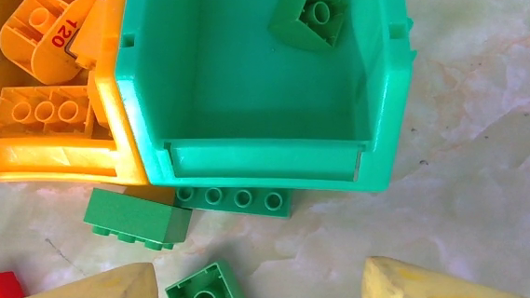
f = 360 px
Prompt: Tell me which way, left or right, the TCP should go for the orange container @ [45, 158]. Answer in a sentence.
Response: The side of the gripper that the orange container @ [45, 158] is on is the left.

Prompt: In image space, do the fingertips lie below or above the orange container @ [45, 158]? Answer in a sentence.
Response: In the photo, the fingertips are below the orange container @ [45, 158].

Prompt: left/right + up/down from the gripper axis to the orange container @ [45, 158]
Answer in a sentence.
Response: To center the orange container @ [45, 158] on the tool axis, the gripper moves 11.4 cm left and 2.1 cm down.

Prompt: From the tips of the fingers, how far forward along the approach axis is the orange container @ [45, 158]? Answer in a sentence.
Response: Depth-wise, along the approach, the orange container @ [45, 158] lies in front of the fingers by 10.2 cm.

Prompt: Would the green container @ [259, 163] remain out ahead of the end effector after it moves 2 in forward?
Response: yep

